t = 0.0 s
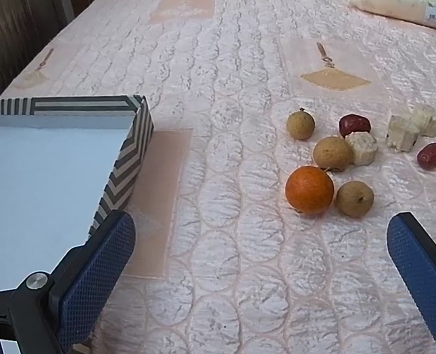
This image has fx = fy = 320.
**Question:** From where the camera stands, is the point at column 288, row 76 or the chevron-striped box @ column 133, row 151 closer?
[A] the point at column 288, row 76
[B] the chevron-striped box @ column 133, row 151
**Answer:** B

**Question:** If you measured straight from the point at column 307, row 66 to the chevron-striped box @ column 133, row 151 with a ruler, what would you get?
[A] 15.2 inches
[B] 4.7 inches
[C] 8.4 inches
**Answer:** C

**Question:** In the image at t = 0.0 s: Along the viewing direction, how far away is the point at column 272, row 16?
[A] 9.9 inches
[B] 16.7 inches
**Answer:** B

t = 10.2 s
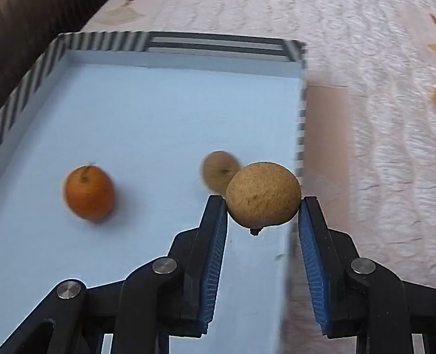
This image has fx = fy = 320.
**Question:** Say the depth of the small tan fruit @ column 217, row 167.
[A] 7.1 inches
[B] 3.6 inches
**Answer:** A

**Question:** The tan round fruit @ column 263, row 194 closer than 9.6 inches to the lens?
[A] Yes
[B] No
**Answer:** A

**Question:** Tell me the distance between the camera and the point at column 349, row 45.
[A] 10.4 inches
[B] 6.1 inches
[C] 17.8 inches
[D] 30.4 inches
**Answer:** A

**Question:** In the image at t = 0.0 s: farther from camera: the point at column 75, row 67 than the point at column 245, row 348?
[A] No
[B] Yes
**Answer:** B

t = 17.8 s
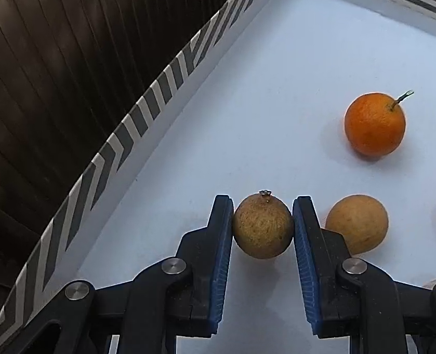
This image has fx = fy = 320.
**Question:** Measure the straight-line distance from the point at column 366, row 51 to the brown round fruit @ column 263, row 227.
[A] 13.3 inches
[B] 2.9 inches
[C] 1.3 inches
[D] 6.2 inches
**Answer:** D

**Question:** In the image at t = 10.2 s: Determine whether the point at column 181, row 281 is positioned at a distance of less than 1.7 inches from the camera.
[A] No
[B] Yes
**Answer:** A

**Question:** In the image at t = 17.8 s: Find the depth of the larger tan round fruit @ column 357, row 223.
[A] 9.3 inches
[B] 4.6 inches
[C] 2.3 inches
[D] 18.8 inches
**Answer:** B

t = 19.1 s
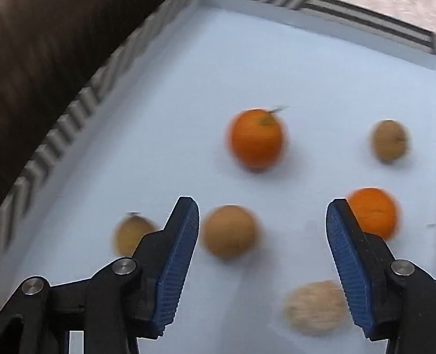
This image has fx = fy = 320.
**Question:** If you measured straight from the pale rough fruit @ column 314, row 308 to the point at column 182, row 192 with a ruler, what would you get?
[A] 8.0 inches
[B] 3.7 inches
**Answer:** B

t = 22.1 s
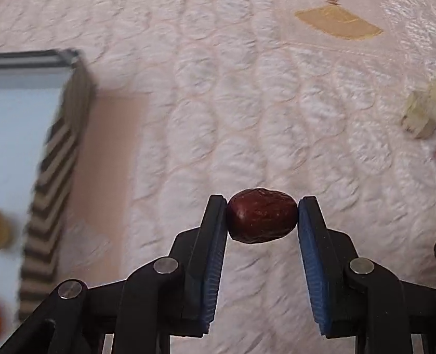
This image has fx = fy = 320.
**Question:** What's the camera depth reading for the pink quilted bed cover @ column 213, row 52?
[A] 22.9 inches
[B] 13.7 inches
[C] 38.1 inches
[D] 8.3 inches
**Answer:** D

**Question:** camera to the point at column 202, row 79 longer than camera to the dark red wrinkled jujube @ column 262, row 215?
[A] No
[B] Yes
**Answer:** B

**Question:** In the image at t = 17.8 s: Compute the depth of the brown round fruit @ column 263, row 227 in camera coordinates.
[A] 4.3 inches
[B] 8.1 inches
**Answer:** A

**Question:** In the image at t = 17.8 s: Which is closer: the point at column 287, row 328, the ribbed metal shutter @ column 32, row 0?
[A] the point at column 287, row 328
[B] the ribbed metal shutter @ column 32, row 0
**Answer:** A

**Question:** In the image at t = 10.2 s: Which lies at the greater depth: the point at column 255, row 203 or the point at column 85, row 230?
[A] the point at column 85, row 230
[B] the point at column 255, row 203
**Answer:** A

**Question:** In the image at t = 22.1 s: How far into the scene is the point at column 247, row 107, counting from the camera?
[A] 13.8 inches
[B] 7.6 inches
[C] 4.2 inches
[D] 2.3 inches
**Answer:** B

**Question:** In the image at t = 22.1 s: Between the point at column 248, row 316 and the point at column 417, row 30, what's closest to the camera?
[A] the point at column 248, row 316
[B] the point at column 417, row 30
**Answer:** A

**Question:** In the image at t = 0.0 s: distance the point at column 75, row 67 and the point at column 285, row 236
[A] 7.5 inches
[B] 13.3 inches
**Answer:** B

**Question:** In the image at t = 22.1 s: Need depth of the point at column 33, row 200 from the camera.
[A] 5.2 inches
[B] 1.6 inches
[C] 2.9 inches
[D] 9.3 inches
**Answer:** A

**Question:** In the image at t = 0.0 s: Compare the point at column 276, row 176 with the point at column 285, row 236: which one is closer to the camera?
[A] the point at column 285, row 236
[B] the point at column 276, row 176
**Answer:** A

